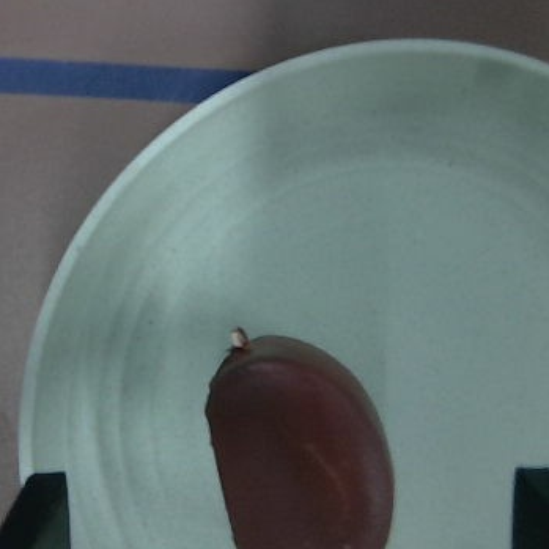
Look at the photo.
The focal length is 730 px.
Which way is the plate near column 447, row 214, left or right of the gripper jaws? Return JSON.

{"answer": "right"}

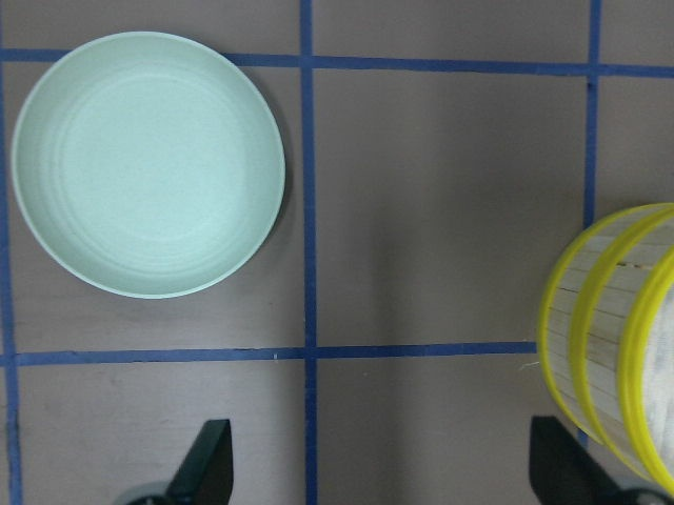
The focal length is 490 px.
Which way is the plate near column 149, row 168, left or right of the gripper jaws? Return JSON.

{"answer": "left"}

